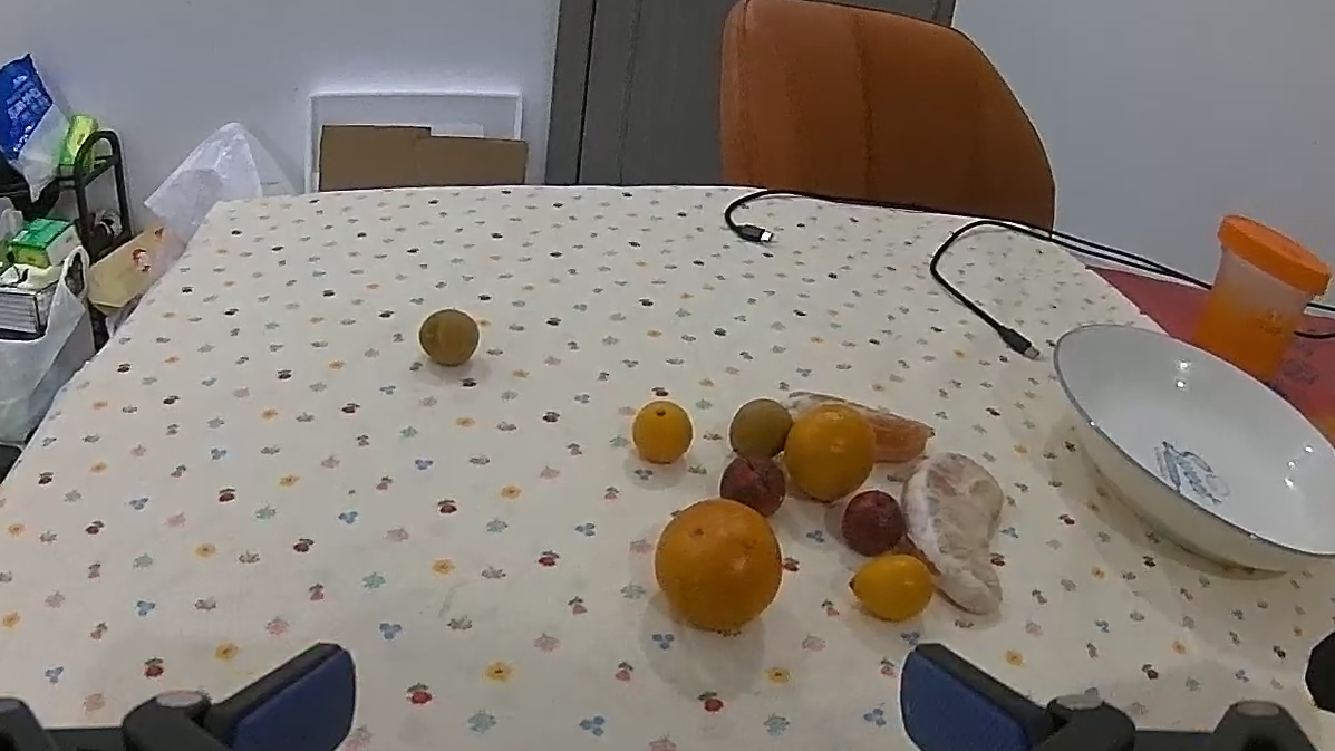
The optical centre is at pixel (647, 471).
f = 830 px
<question>What is the 3D position of the orange-lidded jar relative to the camera, given as x, y, z in millimeters with axes x forward, y left, z up?</question>
<answer>(464, -466, 130)</answer>
